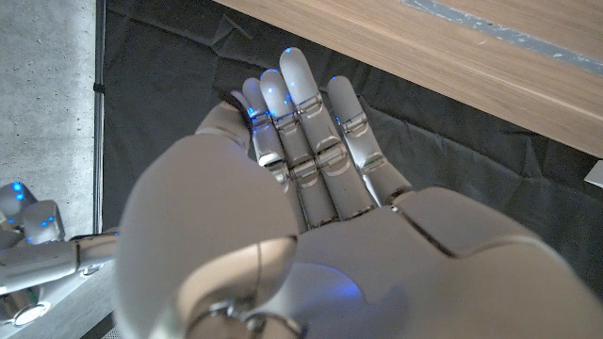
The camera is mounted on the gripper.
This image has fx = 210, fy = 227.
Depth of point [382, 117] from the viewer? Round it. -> 51 cm
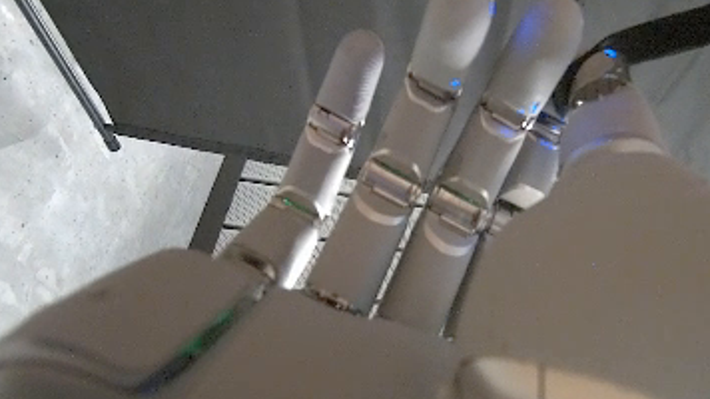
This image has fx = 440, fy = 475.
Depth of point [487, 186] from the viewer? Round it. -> 11 cm
